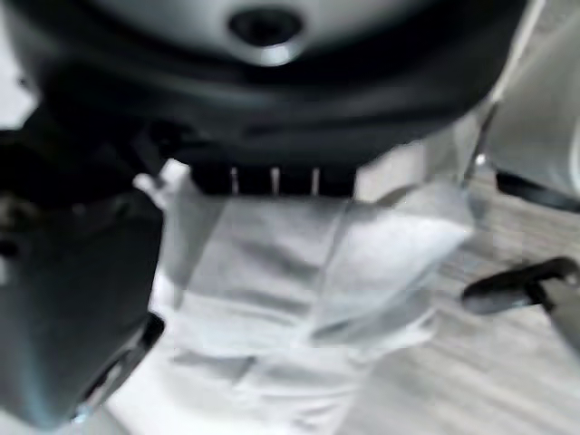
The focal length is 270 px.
[request] So how far is the spot at (510, 310) from the spot at (268, 167)?
A) 21 centimeters B) 68 centimeters C) 37 centimeters
[reply] B
[request] Depth to the spot at (139, 218), please.
A) 13 centimeters B) 25 centimeters C) 6 centimeters
[reply] C
[request] distance from camera to the spot at (242, 239)?
A) 18 centimeters B) 6 centimeters C) 10 centimeters
[reply] C
[request] Which is farther from the spot the photo was taken from, the spot at (206, 74) or the spot at (380, 263)?
A) the spot at (380, 263) B) the spot at (206, 74)
[reply] A
[request] Tell me the depth offset from the spot at (217, 289) to the spot at (510, 310).
A) 92 centimeters B) 190 centimeters C) 22 centimeters D) 45 centimeters
[reply] D
